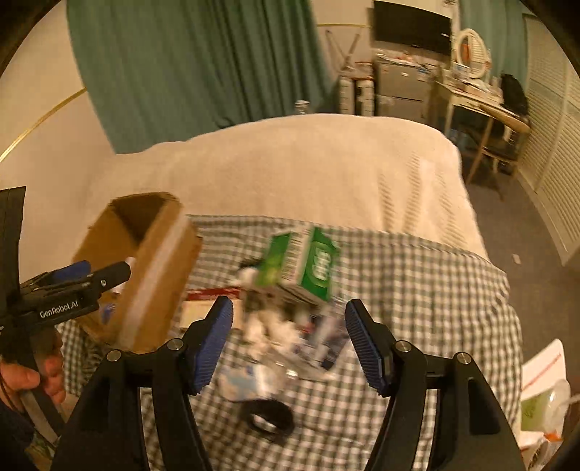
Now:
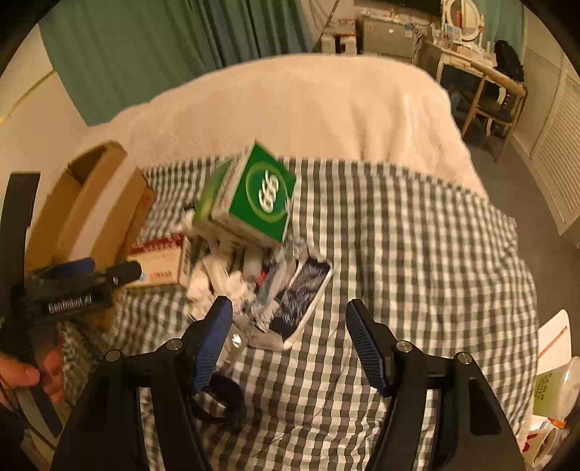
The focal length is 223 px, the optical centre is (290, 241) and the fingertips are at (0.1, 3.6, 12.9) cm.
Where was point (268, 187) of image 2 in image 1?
[321, 261]
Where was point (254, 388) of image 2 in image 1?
[303, 409]
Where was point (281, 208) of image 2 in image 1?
[329, 276]
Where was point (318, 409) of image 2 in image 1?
[348, 423]
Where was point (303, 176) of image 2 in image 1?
[339, 243]
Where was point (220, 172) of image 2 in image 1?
[280, 243]
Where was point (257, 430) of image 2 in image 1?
[300, 442]
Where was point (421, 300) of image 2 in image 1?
[427, 342]
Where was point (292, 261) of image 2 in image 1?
[336, 316]
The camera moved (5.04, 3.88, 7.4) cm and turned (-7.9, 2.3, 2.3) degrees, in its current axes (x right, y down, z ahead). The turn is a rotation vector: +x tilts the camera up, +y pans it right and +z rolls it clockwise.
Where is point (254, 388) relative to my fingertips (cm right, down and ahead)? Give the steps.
In image 1: (303, 409)
Lens distortion: too large to triangulate
Estimated depth ≈ 19.4 cm
Right of the camera ≈ -3.8 cm
Down from the camera ≈ 15.4 cm
From the fingertips = (right, down, depth) − fingertips = (-3.8, 15.4, 19.4) − (0.1, 3.6, 12.9) = (-3.9, 11.8, 6.5) cm
Would closing now pinch that exact spot? no
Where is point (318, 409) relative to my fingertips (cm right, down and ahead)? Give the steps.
In image 1: (348, 423)
Lens distortion: too large to triangulate
Estimated depth ≈ 17.7 cm
Right of the camera ≈ 2.8 cm
Down from the camera ≈ 17.0 cm
From the fingertips = (right, down, depth) − fingertips = (2.8, 17.0, 17.7) − (0.1, 3.6, 12.9) = (2.7, 13.4, 4.8) cm
Would closing now pinch that exact spot? no
